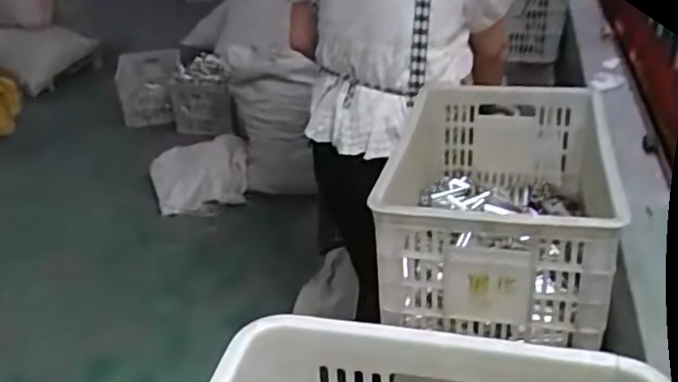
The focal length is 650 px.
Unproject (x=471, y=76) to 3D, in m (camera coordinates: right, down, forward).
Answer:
(0.286, -0.247, 1.413)

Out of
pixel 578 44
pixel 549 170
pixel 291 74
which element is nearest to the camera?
pixel 549 170

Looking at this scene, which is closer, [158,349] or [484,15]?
[484,15]

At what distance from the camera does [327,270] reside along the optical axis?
1.996 meters

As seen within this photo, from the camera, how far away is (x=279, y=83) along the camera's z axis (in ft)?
8.725

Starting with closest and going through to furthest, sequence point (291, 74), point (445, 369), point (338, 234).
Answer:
point (445, 369) → point (338, 234) → point (291, 74)

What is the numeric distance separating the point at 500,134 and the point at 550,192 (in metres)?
0.149

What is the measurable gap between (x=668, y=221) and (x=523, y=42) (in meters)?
1.605

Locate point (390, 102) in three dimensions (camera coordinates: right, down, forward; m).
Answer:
(0.103, -0.176, 1.302)

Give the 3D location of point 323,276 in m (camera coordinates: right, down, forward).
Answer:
(-0.046, 0.263, 2.000)

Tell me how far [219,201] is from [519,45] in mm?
1379

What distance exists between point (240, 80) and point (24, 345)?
139.8 centimetres

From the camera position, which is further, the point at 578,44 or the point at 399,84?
the point at 578,44

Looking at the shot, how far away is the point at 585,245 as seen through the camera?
0.777m

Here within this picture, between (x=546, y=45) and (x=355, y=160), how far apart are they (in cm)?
143.0

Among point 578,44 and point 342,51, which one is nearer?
point 342,51

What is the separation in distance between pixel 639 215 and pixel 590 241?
24.3cm

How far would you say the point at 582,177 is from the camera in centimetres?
123.4

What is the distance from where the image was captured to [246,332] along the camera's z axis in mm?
569

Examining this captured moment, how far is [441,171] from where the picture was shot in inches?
52.36

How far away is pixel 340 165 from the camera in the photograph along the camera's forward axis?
54.37 inches

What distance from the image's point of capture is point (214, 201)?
9.255 feet

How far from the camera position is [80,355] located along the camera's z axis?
2.031 meters
